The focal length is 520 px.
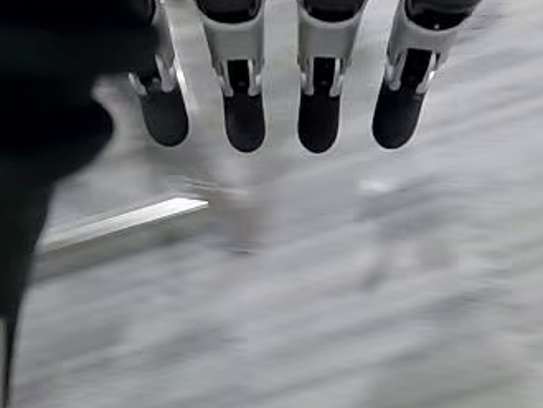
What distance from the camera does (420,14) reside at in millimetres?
133

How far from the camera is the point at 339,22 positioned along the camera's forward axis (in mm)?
143

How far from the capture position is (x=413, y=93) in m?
0.17

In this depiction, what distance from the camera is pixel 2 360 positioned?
0.235 ft

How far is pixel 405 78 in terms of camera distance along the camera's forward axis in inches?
6.43

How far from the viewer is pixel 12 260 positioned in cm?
6.5

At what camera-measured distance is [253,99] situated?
0.21 m

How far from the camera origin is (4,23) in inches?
2.11

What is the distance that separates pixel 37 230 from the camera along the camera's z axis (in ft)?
0.22
